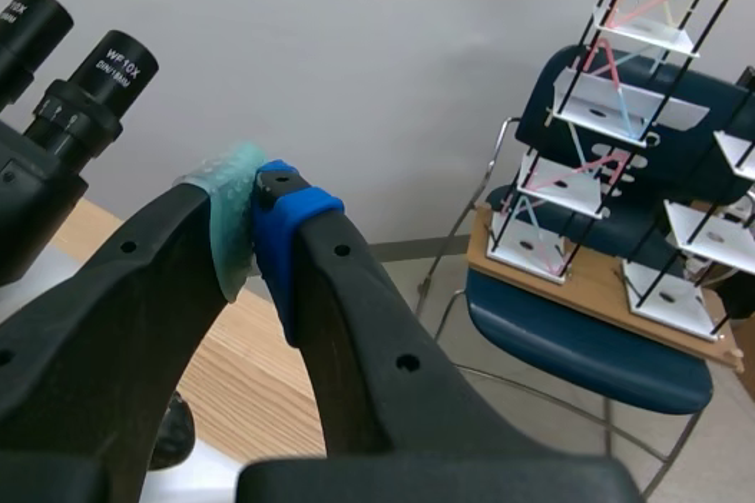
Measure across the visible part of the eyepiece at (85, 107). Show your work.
Real size: about 6.2 cm
Edge pixels: (54, 153), (133, 38)
Size in pixels = sqrt((133 - 54)^2 + (153 - 38)^2) = 140 px
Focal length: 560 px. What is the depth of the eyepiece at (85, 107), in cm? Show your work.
Distance = focal length * real size / size in pixels = 560 * 6.2 / 140 = 24.8 cm
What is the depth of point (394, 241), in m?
1.677
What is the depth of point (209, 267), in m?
0.109
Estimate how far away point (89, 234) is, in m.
0.638
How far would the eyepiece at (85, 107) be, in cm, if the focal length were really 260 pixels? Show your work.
Distance = focal length * real size / size in pixels = 260 * 6.2 / 140 = 11.5 cm
